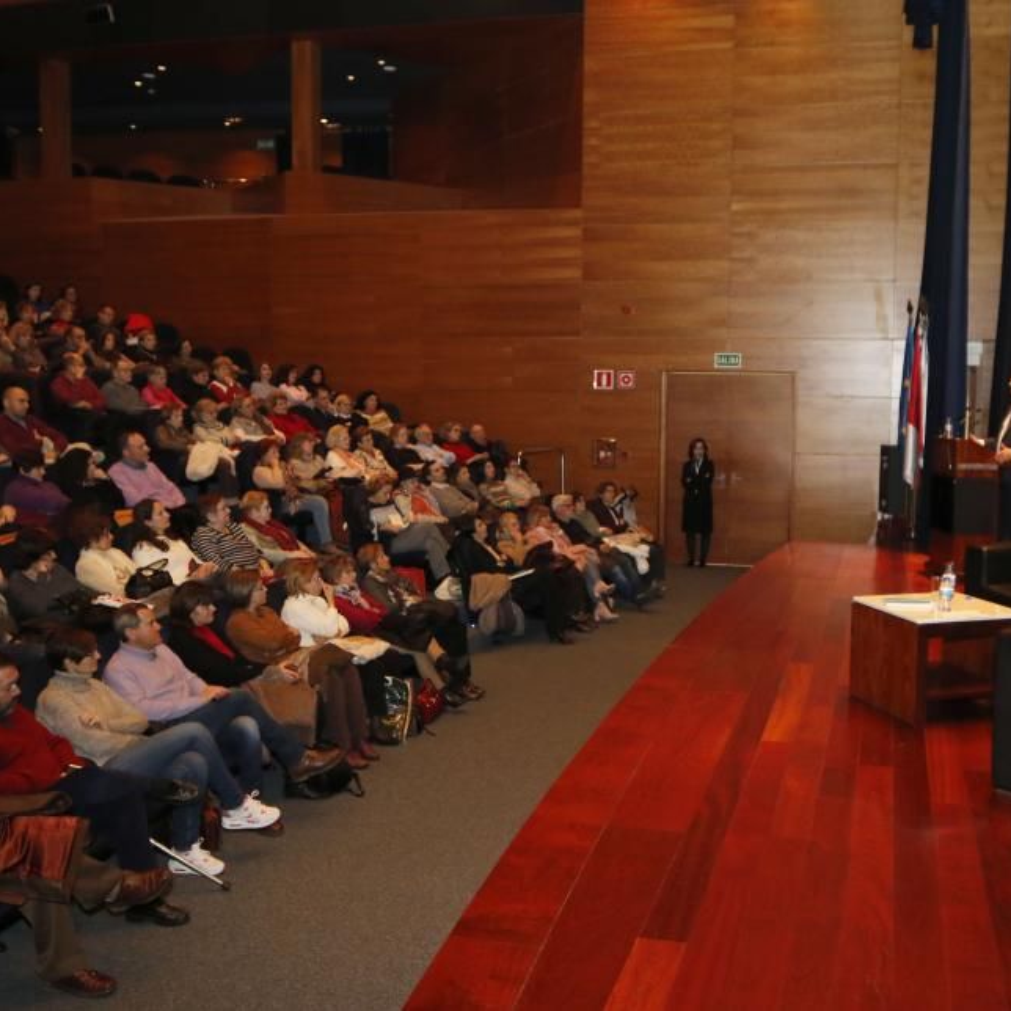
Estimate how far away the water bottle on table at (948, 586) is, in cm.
458.2
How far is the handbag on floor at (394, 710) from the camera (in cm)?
530.9
